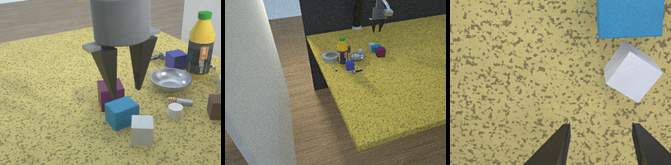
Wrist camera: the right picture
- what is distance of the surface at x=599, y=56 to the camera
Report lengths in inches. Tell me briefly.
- The surface at x=599, y=56 lies at roughly 9.6 in from the camera.
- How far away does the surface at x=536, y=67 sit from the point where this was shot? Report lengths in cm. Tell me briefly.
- The estimated depth of the surface at x=536, y=67 from the camera is 25.7 cm.
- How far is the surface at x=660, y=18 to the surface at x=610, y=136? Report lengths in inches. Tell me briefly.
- Measured point to point, the surface at x=660, y=18 and the surface at x=610, y=136 are 6.3 in apart.
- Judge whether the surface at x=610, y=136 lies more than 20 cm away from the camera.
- yes
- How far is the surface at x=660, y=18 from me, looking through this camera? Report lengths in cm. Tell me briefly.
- The surface at x=660, y=18 lies at roughly 17.9 cm from the camera.
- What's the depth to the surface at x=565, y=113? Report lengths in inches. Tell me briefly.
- The z-distance from the camera to the surface at x=565, y=113 is 11.0 in.
